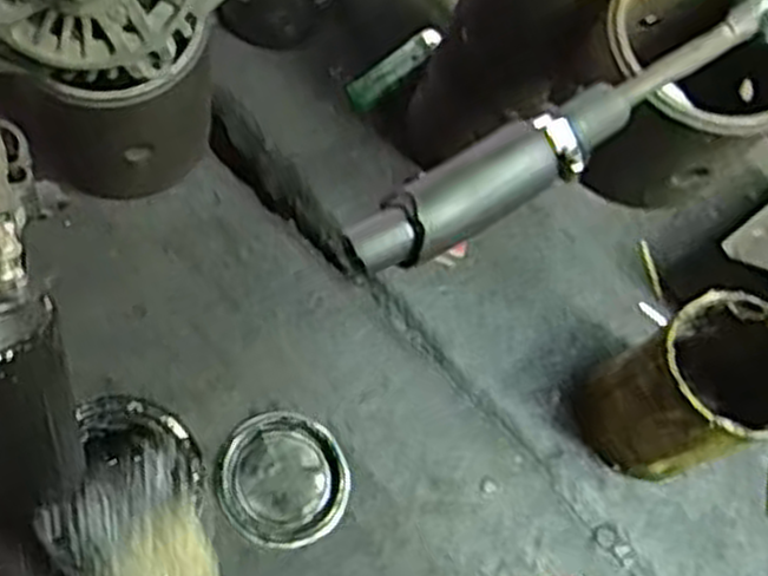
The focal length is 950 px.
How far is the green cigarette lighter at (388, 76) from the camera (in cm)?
64.9
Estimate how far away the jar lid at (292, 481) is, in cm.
54.9
